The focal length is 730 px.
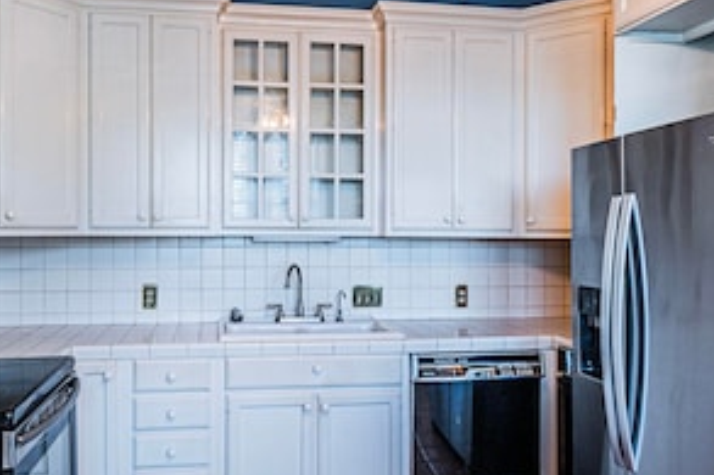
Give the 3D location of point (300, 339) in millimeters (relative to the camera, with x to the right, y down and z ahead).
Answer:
(-236, 429, 3094)

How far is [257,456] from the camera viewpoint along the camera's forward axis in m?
3.06

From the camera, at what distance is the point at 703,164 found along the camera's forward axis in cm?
195

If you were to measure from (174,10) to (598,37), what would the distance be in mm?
1948

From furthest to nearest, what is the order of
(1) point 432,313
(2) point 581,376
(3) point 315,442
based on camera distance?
(1) point 432,313 > (3) point 315,442 > (2) point 581,376

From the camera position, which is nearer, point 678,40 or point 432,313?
point 678,40

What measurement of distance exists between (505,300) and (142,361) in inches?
73.3

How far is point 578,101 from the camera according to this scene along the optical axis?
11.4ft

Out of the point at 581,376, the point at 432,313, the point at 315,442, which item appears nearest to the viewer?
the point at 581,376

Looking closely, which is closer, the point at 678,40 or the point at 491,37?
the point at 678,40

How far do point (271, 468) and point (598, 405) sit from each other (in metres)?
1.36

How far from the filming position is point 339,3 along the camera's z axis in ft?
11.9

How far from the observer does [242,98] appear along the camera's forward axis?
3.41 metres

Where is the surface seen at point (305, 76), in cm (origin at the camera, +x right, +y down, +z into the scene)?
(-24, -75, 342)

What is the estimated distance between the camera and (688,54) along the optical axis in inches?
109

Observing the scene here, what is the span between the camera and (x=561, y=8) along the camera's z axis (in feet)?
11.3

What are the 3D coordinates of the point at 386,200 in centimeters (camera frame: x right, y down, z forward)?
(14, -17, 343)

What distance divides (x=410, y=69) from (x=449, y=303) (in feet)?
3.95

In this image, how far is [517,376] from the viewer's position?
3.19m

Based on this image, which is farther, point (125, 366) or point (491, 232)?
point (491, 232)

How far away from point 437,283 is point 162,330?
139 cm

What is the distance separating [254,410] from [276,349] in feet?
0.88

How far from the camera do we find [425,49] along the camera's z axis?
11.2 feet
